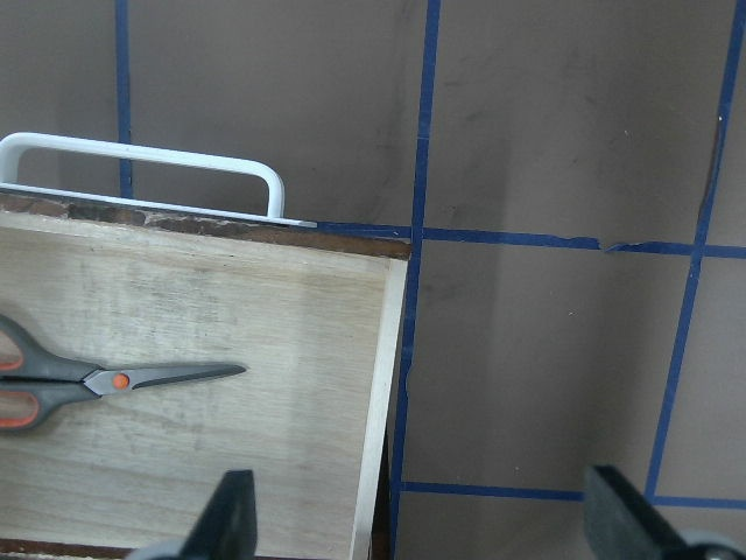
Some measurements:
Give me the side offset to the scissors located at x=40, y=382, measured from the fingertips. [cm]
Just about 22.5 centimetres left.
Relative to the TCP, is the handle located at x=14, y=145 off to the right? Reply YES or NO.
NO.
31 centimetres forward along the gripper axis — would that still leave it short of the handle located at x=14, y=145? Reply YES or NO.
NO.
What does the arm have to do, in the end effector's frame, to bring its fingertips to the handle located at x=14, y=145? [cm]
The gripper should go 21.2 centimetres left, 12.0 centimetres up and 14.9 centimetres forward.
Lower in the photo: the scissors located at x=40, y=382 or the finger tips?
In the photo, the finger tips appear lower than the scissors located at x=40, y=382.
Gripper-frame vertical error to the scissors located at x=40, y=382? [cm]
Move 2.2 centimetres down.
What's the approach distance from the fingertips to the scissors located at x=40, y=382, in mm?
About 179 millimetres.
